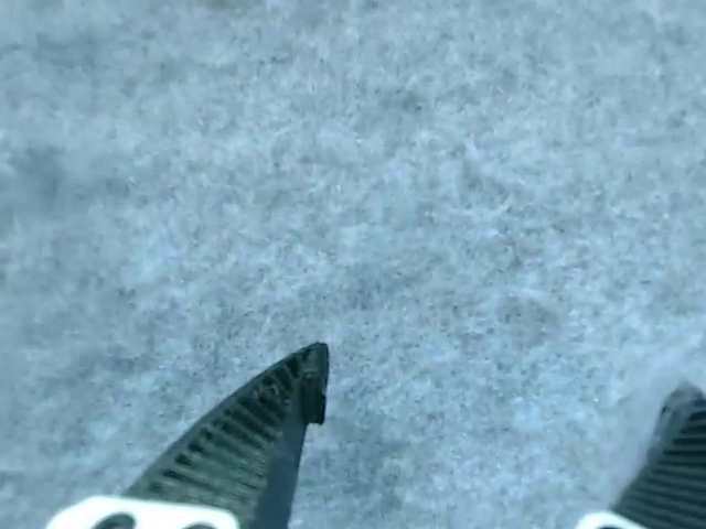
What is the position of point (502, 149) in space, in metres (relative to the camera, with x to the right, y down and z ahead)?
(0.039, -0.033, 0.142)

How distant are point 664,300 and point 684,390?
0.024m

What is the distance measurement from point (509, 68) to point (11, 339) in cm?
16.0

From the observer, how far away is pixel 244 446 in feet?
0.298

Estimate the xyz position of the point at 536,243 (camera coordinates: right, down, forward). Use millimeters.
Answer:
(47, -6, 138)

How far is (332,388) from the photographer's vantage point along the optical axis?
0.133 meters

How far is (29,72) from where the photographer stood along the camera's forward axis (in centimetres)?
14.9

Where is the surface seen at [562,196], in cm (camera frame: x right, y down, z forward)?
(5.5, -1.9, 14.0)

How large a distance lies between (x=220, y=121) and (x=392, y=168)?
2.05 inches

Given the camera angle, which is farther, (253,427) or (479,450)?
(479,450)

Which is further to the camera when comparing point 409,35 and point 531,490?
point 409,35

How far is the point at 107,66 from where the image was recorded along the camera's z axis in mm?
149

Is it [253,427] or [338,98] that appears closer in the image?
[253,427]

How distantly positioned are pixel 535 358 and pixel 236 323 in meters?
0.081

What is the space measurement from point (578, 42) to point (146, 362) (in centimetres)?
15.3

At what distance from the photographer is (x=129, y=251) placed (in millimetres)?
140

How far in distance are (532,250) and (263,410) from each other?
0.083m

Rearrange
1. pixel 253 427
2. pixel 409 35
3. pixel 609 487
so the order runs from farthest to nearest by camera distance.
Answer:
pixel 409 35, pixel 609 487, pixel 253 427

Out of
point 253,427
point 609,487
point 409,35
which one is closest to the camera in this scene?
point 253,427

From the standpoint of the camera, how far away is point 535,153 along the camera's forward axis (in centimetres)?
14.2

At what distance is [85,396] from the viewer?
13.4 centimetres

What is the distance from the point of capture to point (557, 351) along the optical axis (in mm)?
133

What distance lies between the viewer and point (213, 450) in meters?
0.090
